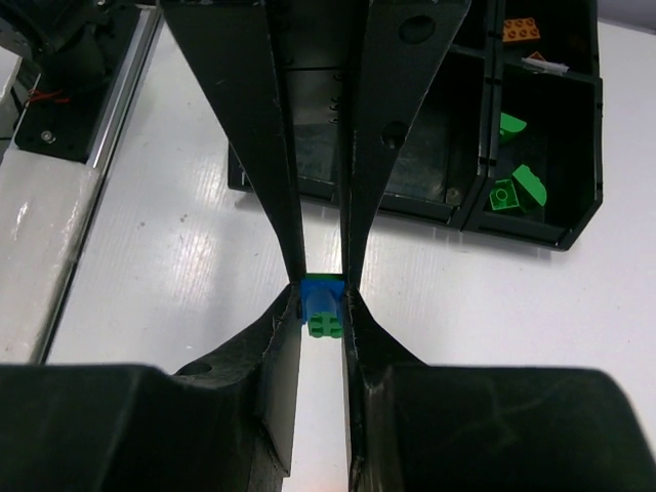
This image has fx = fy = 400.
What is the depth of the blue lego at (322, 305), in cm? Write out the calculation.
Real size ≈ 1.2 cm
Edges: (301, 305), (340, 305)
Apparent size = 340 - 301 = 39 px
Depth = focal length × real size / apparent size = 400 × 1.2 / 39 = 12.3 cm
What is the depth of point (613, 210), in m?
0.477
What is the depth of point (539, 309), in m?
0.433
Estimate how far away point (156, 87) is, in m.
0.446
